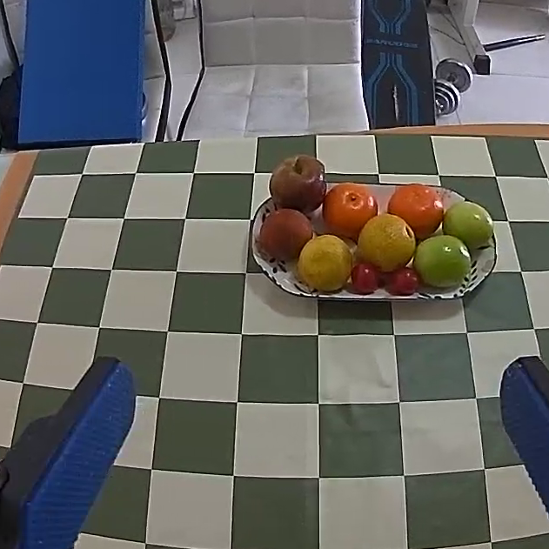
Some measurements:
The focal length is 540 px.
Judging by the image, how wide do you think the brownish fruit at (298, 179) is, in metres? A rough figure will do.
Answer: About 0.06 m across.
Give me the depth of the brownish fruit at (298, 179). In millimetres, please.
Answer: It's roughly 584 mm from the lens.
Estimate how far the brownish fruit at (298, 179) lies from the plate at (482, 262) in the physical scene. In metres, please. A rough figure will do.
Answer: Estimated: 0.23 m.
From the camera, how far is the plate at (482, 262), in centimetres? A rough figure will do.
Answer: It's roughly 59 cm from the lens.
